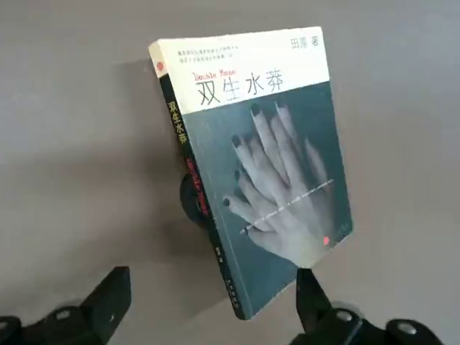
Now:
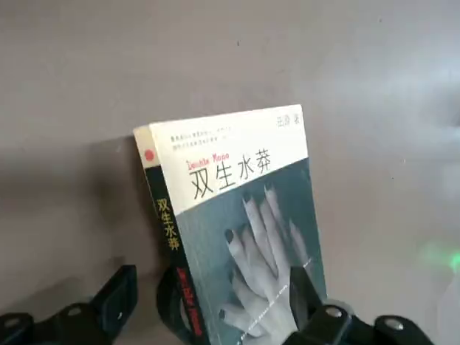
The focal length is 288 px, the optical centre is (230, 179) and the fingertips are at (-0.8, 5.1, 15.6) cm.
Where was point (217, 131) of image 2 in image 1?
[224, 50]
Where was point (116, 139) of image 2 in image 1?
[142, 60]
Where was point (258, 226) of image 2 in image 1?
[268, 138]
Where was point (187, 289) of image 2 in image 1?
[194, 177]
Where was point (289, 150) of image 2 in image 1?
[306, 72]
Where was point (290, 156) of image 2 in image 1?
[307, 78]
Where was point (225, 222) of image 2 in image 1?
[232, 128]
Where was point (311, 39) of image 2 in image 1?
out of view
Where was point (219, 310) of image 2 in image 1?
[224, 199]
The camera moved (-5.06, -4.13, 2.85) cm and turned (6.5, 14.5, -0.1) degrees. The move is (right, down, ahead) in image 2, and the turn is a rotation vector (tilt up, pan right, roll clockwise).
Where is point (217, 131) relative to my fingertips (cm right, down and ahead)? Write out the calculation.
Match in image 1: (224, 50)
Lens distortion: small
Corrected for the turn = (224, 50) rotated by (-6.5, -14.5, 0.1) degrees = (151, 84)
Disparity in x = 151 − 217 = -66 px
Pixels from centre = 151 − 230 = -79 px
Depth = (focal length × move right − pixels from centre × move ahead) / disparity = (288 × (-5.06) − (-79) × 2.85) / (-66) = (-1457.28 − (-225.15)) / (-66) = -1232.13 / (-66) = 18.7 cm
Right of the camera = (x − centre x) × depth / focal length = (217 − 230) × 18.7 / 288 = -0.8 cm
Down from the camera = (y − centre y) × depth / focal length = (131 − 179) × 18.7 / 288 = -3.1 cm
From the fingertips = (right, down, depth) − fingertips = (-0.8, -3.1, 18.7) − (-0.8, 5.1, 15.6) = (0.0, -8.2, 3.1) cm
Between the fingers? no
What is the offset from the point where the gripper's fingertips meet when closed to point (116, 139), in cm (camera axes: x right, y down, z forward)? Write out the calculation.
Match in image 1: (142, 60)
Lens distortion: small
Corrected for the turn = (142, 60) rotated by (-6.5, -14.5, 0.1) degrees = (60, 85)
Disparity in x = 60 − 116 = -56 px
Pixels from centre = 60 − 230 = -170 px
Depth = (focal length × move right − pixels from centre × move ahead) / disparity = (288 × (-5.06) − (-170) × 2.85) / (-56) = (-1457.28 − (-484.5)) / (-56) = -972.78 / (-56) = 17.4 cm
Right of the camera = (x − centre x) × depth / focal length = (116 − 230) × 17.4 / 288 = -6.9 cm
Down from the camera = (y − centre y) × depth / focal length = (139 − 179) × 17.4 / 288 = -2.4 cm
From the fingertips = (right, down, depth) − fingertips = (-6.9, -2.4, 17.4) − (-0.8, 5.1, 15.6) = (-6.1, -7.5, 1.8) cm
Between the fingers? no
